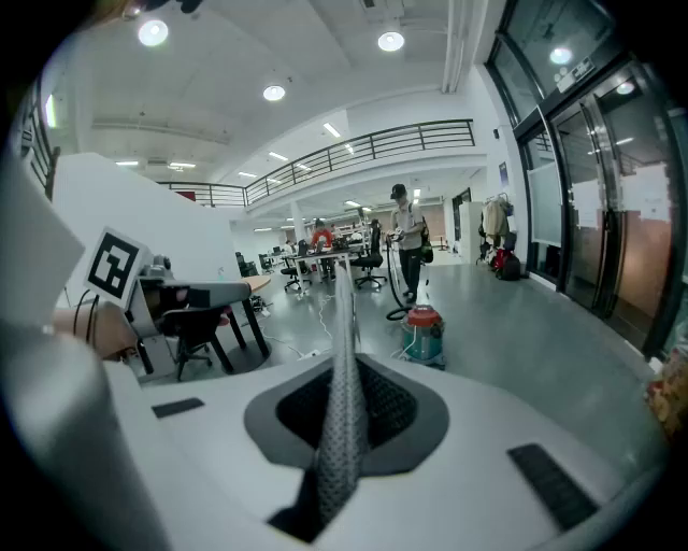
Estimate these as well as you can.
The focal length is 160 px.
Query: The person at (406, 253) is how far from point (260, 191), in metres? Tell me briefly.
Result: Roughly 6.46 metres.
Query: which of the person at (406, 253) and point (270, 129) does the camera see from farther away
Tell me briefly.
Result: That's point (270, 129).
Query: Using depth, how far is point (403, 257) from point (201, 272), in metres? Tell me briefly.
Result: It's about 4.29 metres.
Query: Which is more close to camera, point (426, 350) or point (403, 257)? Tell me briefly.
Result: I'd say point (426, 350).
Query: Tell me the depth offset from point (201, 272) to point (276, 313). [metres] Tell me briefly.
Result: Looks like -0.49 metres.
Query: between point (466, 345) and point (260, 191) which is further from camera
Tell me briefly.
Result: The farther one is point (260, 191).
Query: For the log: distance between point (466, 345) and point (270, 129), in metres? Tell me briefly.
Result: Around 7.89 metres, point to point.
